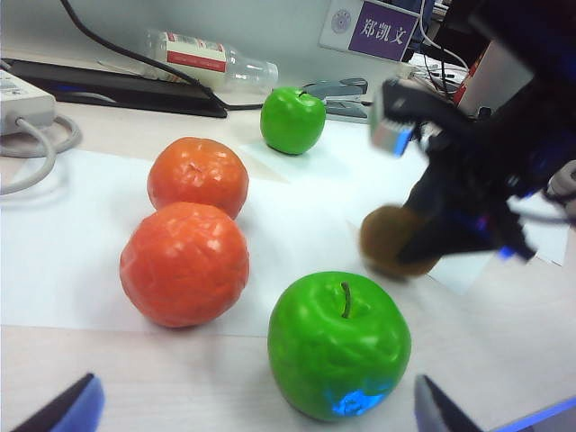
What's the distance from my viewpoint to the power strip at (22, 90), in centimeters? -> around 36.9 centimeters
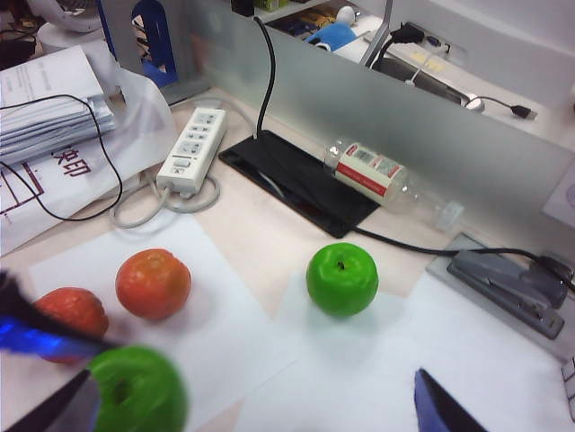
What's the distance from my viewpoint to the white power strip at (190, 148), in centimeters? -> around 63.0 centimeters
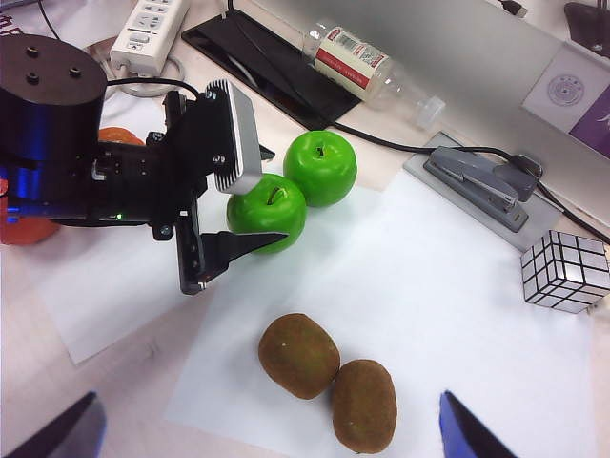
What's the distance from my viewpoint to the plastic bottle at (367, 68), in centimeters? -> around 55.8 centimeters
